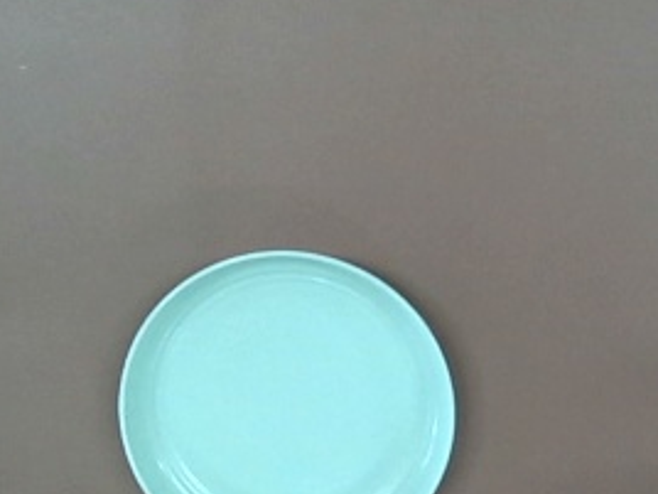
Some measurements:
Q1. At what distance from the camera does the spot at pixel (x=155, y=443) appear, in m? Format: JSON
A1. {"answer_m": 0.583}

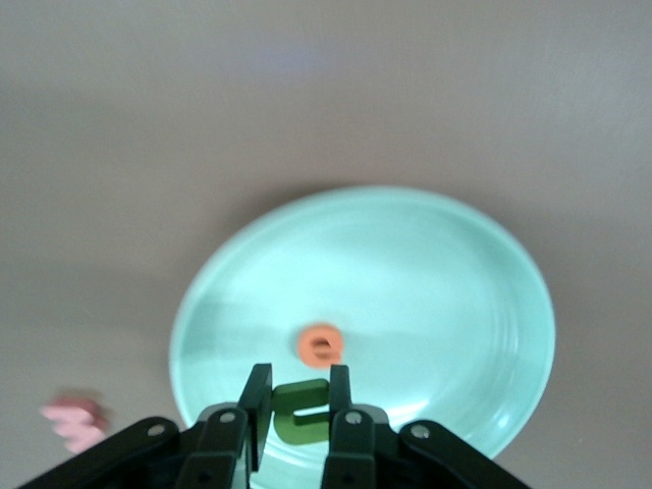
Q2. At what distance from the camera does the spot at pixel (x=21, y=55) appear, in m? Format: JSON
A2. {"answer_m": 0.167}

